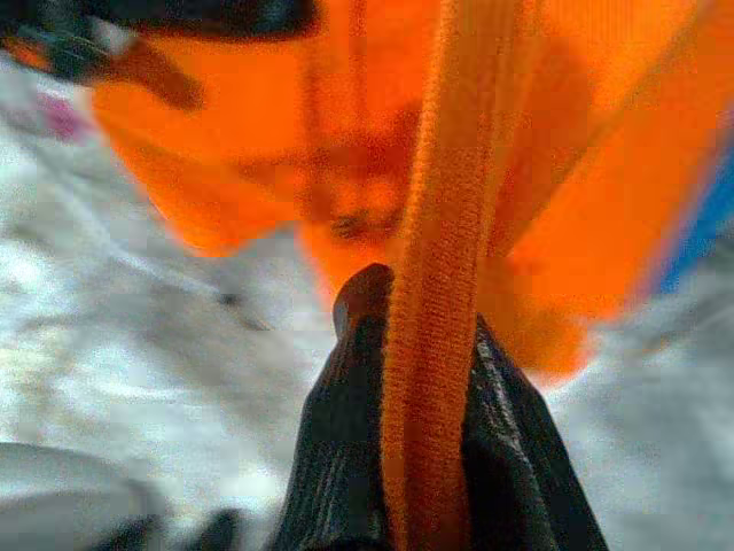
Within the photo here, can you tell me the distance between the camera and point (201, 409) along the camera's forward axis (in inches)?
33.13

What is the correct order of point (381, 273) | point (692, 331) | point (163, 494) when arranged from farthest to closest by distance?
point (692, 331) → point (163, 494) → point (381, 273)

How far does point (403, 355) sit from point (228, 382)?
0.871 meters

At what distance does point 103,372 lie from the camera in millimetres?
877

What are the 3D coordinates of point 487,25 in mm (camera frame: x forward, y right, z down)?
(59, 16, -32)

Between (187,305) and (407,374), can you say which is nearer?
(407,374)

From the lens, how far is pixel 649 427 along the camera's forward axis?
0.841 m

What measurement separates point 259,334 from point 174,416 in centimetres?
20.8

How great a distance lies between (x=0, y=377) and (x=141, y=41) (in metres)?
0.979

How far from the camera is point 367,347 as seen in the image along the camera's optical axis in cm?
6.9

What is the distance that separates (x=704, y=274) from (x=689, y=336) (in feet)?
0.575

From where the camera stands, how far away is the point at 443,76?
0.059 meters

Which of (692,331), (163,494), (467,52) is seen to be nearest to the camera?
(467,52)

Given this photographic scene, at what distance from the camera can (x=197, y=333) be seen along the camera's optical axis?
919 millimetres

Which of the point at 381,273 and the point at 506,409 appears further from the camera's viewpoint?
the point at 381,273

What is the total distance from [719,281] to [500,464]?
1203mm

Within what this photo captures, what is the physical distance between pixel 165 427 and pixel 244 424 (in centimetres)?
14.1

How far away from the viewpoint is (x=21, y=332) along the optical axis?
3.021ft

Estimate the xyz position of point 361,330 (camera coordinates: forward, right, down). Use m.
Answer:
(0.071, -0.001, 0.009)

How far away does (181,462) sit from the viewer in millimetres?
799

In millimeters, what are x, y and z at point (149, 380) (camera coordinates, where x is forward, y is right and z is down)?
(869, -408, 205)

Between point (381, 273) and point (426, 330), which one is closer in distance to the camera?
point (426, 330)

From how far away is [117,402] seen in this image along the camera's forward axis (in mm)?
850
